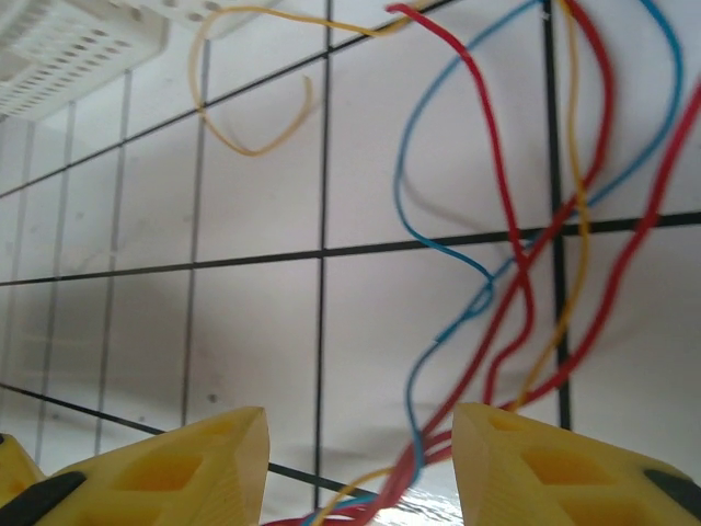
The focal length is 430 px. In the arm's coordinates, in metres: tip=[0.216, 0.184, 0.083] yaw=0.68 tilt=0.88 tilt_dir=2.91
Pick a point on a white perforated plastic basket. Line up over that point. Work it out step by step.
White perforated plastic basket: pixel (61, 46)
Spot straight below the gripper: (482, 396)
Offset right in the image ≈ -0.253 m
Offset up in the image ≈ 0.224 m
Image right, in the arm's axes = (cos(yaw), sin(yaw)) = (cos(0.68), sin(0.68)) = (0.778, 0.629)
Image up, in the arm's axes = (-sin(yaw), cos(yaw)) = (-0.629, 0.778)
Move = offset right · image right + offset up · image up = -0.253 · (0.778, 0.629) + 0.224 · (-0.629, 0.778) = (-0.338, 0.015) m
New position = tip + move = (0.216, 0.184) + (-0.338, 0.015) = (-0.122, 0.199) m
Distance to move = √((-0.338)² + 0.015²) = 0.338 m
Already lined up (within 0.02 m)? 0.338 ≥ 0.02, so no
